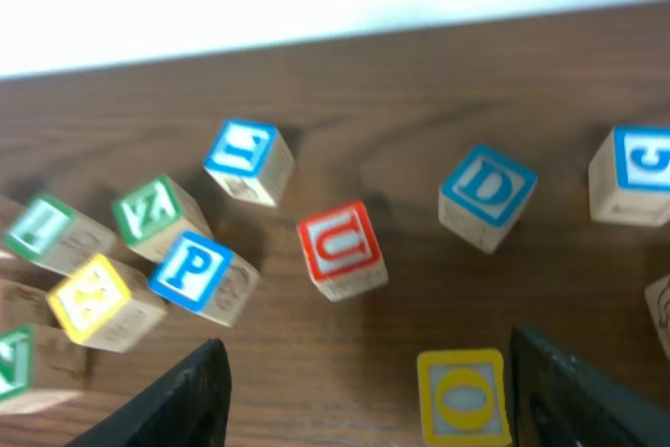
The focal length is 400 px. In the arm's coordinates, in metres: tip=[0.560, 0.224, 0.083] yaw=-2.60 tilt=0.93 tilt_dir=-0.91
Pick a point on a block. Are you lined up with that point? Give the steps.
Block: at (643, 173)
Going straight down, the gripper lands at: (389, 399)
Error right in the picture ≈ 0.106 m
Error up in the picture ≈ 0.079 m
Picture right, in the arm's axes = (cos(yaw), sin(yaw)) = (cos(-2.60), sin(-2.60)) = (-0.857, -0.516)
Picture up, in the arm's axes = (-sin(yaw), cos(yaw)) = (0.516, -0.857)
Move = error right × picture right + error up × picture up = 0.106 × (-0.857, -0.516) + 0.079 × (0.516, -0.857) = (-0.050, -0.122) m
New position = tip + move = (0.560, 0.224) + (-0.050, -0.122) = (0.510, 0.102) m
Distance to move = √((-0.050)² + (-0.122)²) = 0.132 m
Lined up (within 0.02 m)? 0.132 ≥ 0.02, so no
